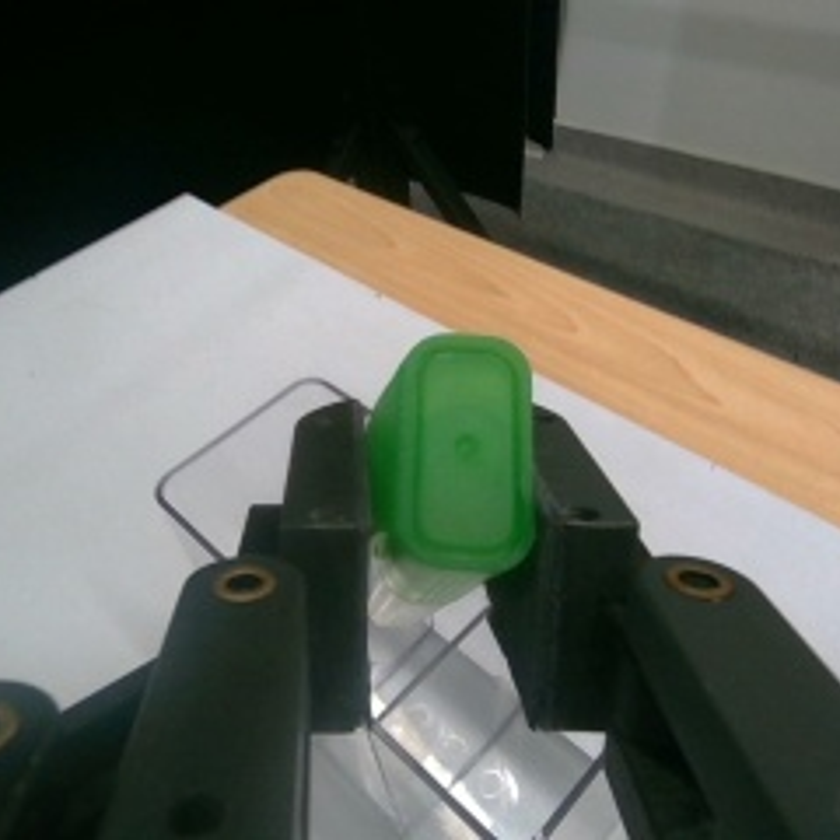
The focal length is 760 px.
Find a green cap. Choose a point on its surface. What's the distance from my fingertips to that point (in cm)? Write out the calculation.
Where the fingertips would meet: pixel (415, 463), depth ≈ 11.2 cm
Green cap: pixel (460, 456), depth ≈ 8.5 cm
Ahead = object depth - fingertip depth = 8.5 - 11.2 = -2.7 cm
Right of the fingertips ≈ 0.3 cm
Down from the fingertips ≈ -0.2 cm
Distance = √(ahead² + right² + down²) = √((-2.7)² + 0.3² + (-0.2)²) = 2.7 cm
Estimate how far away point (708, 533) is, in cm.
29.1
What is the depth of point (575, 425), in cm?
34.1
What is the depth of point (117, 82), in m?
0.90
